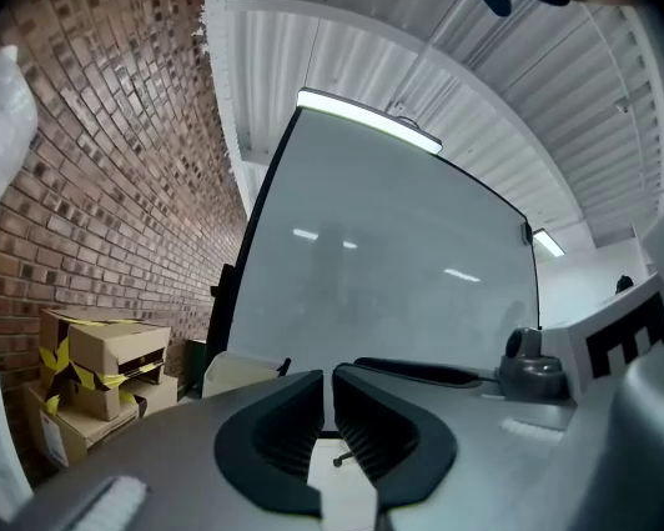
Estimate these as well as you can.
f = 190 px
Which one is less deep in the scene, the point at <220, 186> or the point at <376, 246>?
The point at <376, 246>
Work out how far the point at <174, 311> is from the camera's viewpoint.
119.3 centimeters
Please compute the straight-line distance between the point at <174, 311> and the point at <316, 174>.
152.3 centimeters
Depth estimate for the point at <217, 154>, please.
138.2 centimeters
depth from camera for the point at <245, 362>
27.0 centimeters
